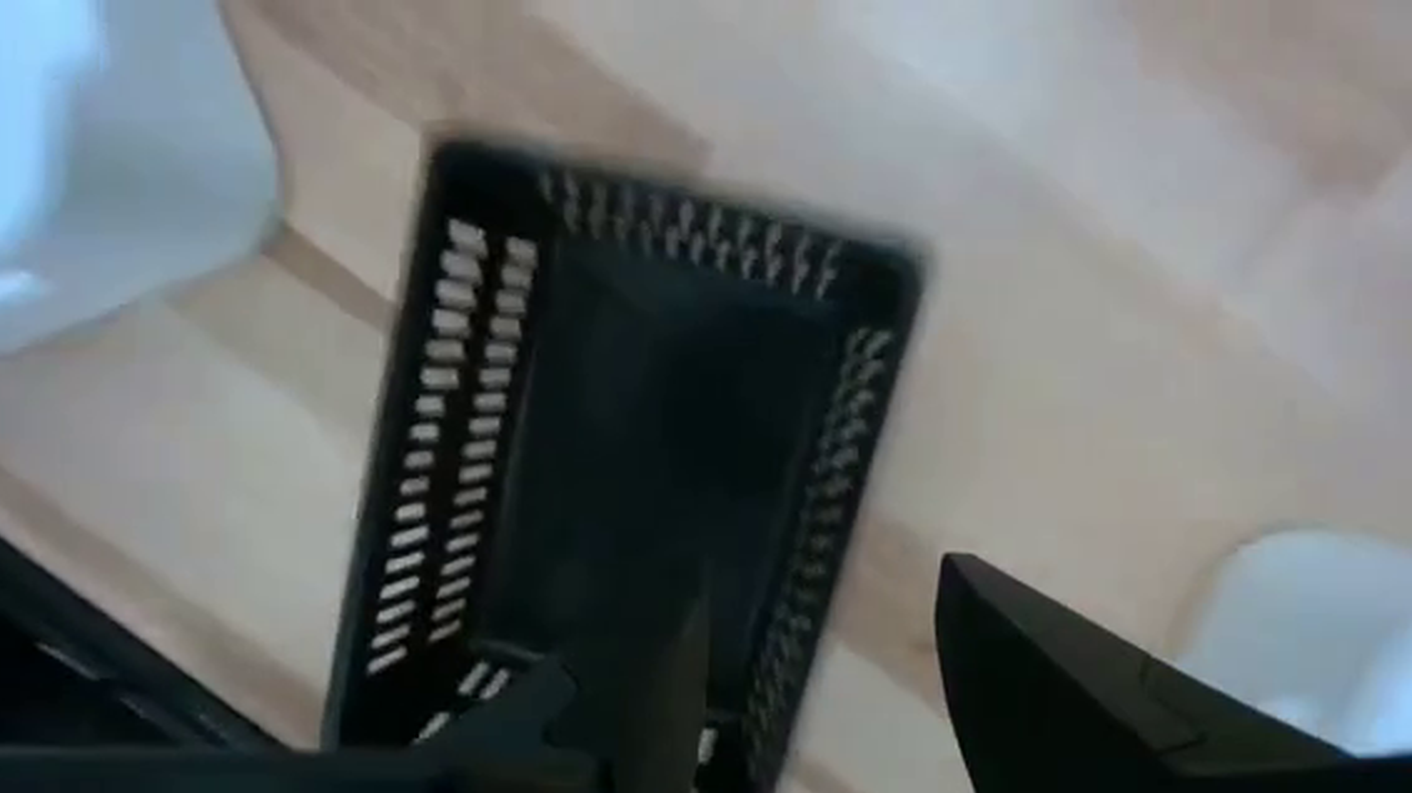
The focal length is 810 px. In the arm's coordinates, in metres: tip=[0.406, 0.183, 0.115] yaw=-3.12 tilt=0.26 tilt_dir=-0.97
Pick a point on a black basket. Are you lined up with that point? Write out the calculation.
Black basket: pixel (652, 332)
Spot straight below the gripper: (835, 484)
Gap right in the picture: about -0.054 m
Gap up in the picture: about 0.035 m
Picture right, in the arm's axes = (cos(yaw), sin(yaw)) = (cos(-3.12), sin(-3.12)) = (-1.000, -0.022)
Picture up, in the arm's axes = (-sin(yaw), cos(yaw)) = (0.022, -1.000)
Move = gap right * picture right + gap up * picture up = -0.054 * (-1.000, -0.022) + 0.035 * (0.022, -1.000) = (0.055, -0.034) m
Goal = tip + move = (0.406, 0.183) + (0.055, -0.034) = (0.461, 0.149) m
Distance to move = sqrt(0.055^2 + (-0.034)^2) = 0.065 m
Lined up (within 0.02 m)? 0.065 >= 0.02, so no
